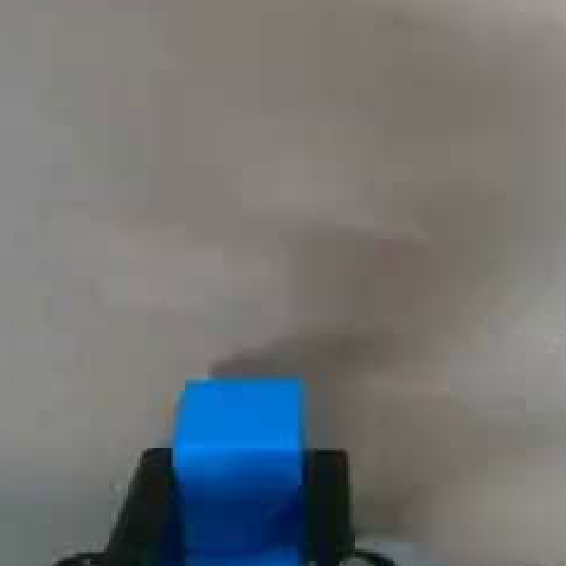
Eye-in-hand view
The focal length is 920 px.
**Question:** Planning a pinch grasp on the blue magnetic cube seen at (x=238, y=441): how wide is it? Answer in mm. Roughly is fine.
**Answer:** 19 mm

